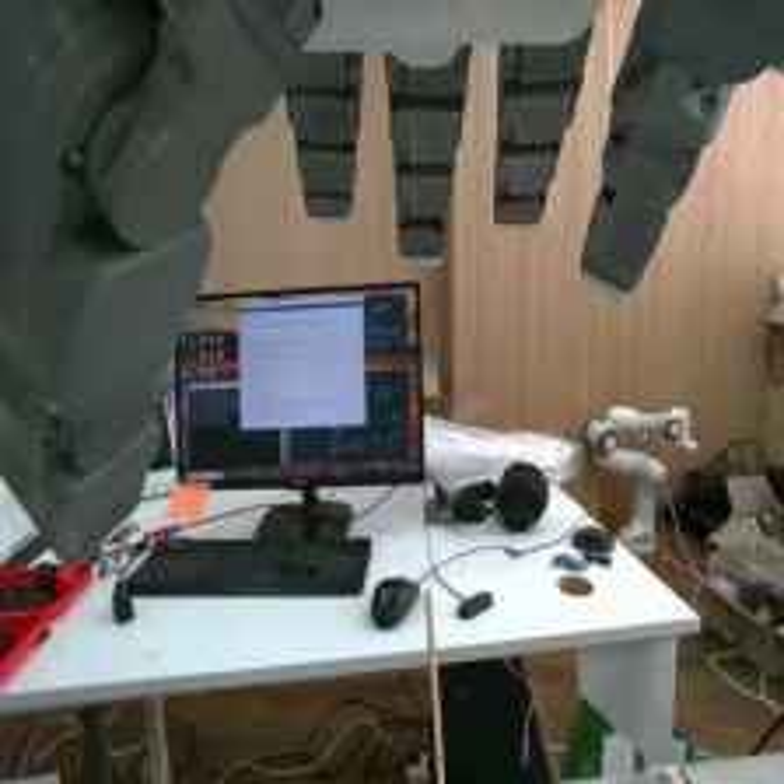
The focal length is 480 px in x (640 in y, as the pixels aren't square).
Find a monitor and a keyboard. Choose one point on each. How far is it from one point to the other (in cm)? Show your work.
Monitor: pixel (302, 386), depth ≈ 101.4 cm
Keyboard: pixel (250, 565), depth ≈ 88.2 cm
Offset across the image ≈ 25.9 cm
Depth offset = 101.4 - 88.2 = 13.2 cm
Distance = √(offset across the image² + depth offset²) = √(25.9² + 13.2²) = 29.1 cm
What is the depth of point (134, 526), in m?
1.07
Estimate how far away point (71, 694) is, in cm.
64.4
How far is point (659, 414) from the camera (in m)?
2.52
